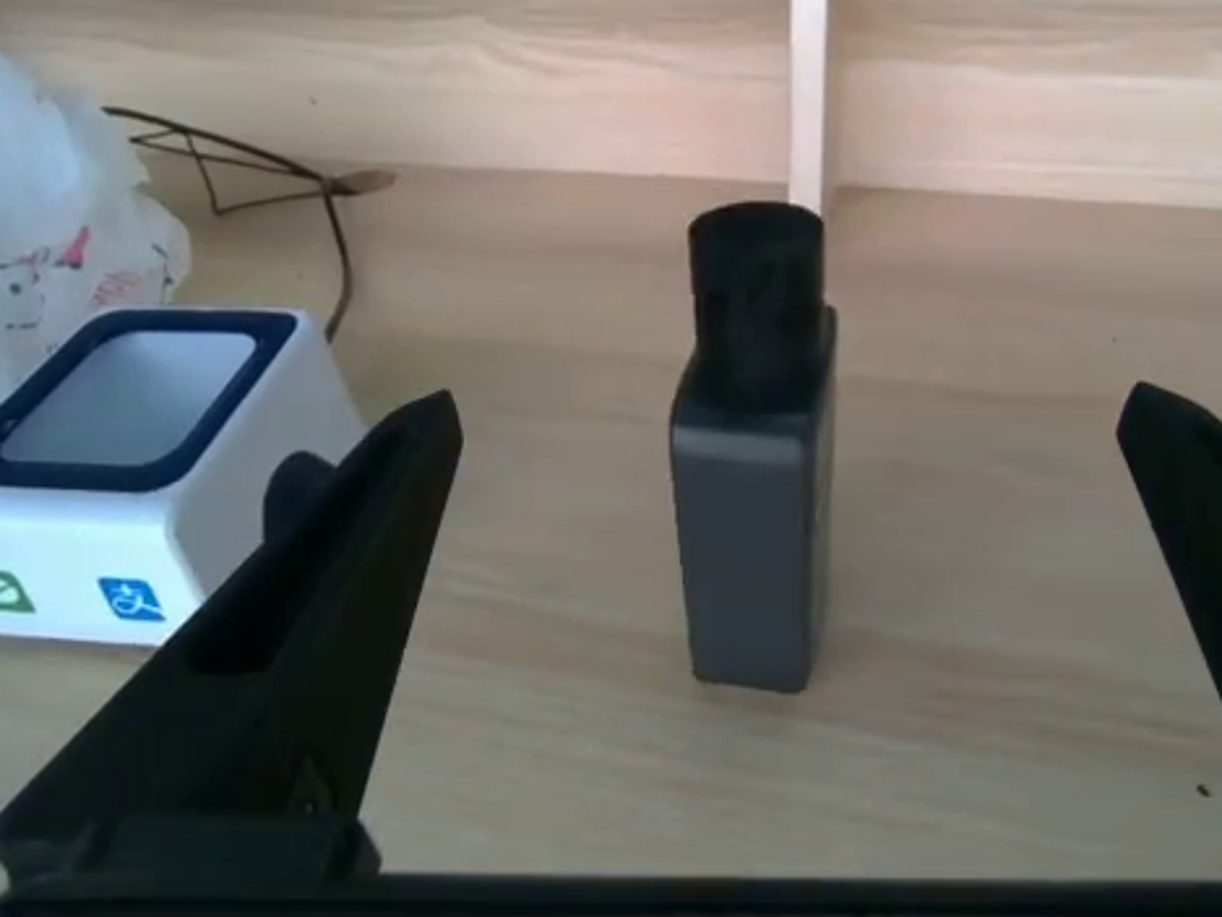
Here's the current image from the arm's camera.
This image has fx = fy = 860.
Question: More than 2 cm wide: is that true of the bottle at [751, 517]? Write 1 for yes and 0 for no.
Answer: 1

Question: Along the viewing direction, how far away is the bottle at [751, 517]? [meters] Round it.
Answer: 0.21 m.

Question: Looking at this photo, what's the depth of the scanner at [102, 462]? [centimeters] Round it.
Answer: 27 cm.

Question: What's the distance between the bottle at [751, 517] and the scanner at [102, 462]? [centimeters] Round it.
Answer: 21 cm.

